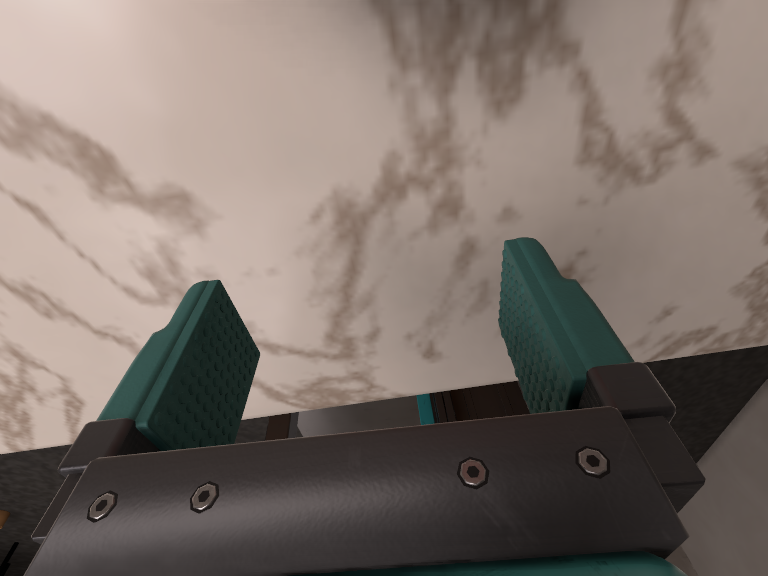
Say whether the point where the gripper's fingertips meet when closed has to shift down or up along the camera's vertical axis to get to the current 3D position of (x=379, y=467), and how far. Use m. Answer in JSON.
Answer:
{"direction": "down", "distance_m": 0.024}

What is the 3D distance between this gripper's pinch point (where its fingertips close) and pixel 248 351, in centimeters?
4.6

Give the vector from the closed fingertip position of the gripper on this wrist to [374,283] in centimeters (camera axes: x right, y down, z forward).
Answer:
(0.0, -0.8, 9.6)

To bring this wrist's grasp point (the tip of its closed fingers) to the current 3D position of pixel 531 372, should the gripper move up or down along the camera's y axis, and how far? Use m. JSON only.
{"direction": "down", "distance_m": 0.018}

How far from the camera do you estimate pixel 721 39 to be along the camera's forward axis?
156 mm

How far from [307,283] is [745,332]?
320mm

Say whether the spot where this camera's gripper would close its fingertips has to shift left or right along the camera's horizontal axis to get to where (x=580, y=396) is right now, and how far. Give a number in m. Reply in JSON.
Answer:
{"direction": "right", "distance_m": 0.047}

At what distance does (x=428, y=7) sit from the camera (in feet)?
0.470

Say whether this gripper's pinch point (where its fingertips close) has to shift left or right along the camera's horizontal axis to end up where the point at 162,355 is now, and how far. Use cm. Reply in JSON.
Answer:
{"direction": "left", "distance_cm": 5.2}

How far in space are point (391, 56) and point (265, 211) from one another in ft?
0.304

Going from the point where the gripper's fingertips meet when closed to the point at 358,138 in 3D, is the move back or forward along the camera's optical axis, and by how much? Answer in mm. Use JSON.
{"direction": "forward", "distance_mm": 41}

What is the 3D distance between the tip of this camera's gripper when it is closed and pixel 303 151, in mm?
87

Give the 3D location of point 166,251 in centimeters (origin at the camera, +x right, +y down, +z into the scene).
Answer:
(-11.7, -2.0, 20.4)

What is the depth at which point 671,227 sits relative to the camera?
8.47 inches

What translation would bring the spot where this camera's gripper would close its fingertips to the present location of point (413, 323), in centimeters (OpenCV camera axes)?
(2.5, 1.8, 12.0)

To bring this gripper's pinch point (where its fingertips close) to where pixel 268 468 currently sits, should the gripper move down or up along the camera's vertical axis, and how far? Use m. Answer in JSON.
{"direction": "down", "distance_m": 0.025}

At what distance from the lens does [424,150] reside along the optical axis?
0.178m

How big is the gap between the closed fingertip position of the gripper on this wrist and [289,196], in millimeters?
87

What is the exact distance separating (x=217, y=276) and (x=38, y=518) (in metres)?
3.448

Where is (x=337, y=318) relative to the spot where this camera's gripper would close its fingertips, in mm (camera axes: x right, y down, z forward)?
(-25, 14, 113)
